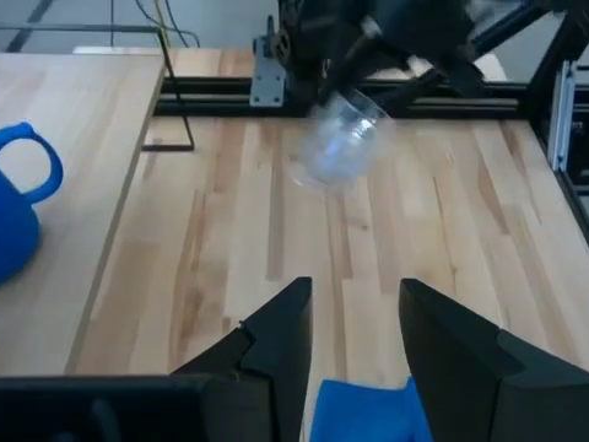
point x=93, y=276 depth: 29.8 cm
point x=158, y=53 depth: 46.2 cm
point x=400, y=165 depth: 56.3 cm
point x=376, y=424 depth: 34.8 cm
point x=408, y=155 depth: 57.2 cm
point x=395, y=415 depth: 35.1 cm
